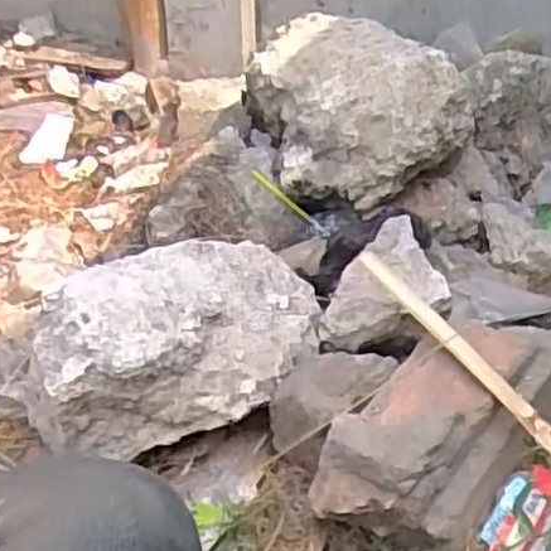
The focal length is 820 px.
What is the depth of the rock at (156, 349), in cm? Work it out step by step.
Edge pixels: (30, 409), (319, 304)
True span ≈ 36.5 cm
Span in pixels = √((319 - 30)² + (409 - 304)²) = 307 px
Distance from the camera = focal length · true span / span in pixels = 820 · 36.5 / 307 = 97.5 cm
